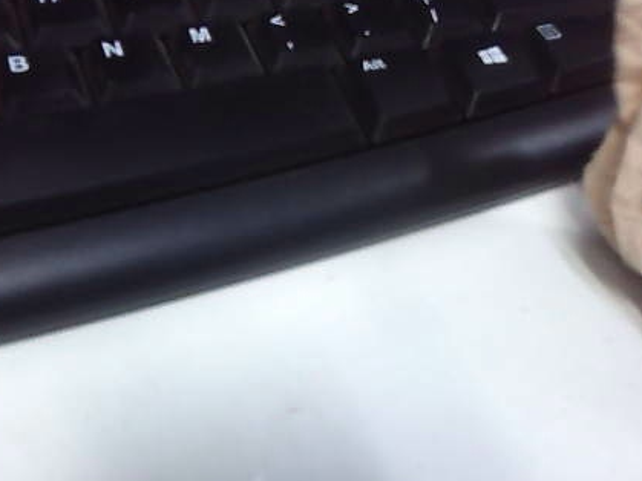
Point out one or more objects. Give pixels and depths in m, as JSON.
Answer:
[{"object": "black keyboard", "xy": [91, 58], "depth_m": 0.148}]

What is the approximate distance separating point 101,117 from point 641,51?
0.104 metres

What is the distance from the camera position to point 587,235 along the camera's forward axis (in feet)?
0.537

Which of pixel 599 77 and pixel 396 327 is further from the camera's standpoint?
pixel 599 77

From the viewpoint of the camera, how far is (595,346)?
14.4cm

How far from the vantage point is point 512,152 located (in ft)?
0.528

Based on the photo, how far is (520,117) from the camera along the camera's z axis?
0.532 feet

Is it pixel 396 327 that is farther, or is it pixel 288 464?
pixel 396 327

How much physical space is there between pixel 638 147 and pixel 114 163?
9.9 cm

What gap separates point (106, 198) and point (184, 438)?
0.048 metres

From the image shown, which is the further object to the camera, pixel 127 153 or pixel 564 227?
pixel 564 227

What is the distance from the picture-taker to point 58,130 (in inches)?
5.38

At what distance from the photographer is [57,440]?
0.390 ft

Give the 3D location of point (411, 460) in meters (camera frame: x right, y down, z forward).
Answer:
(0.016, 0.039, 0.124)

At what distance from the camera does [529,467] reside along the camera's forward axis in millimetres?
125

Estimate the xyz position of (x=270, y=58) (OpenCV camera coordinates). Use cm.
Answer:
(-1.1, -4.0, 15.6)

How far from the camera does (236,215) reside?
139 mm

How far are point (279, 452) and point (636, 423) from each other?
0.068 m
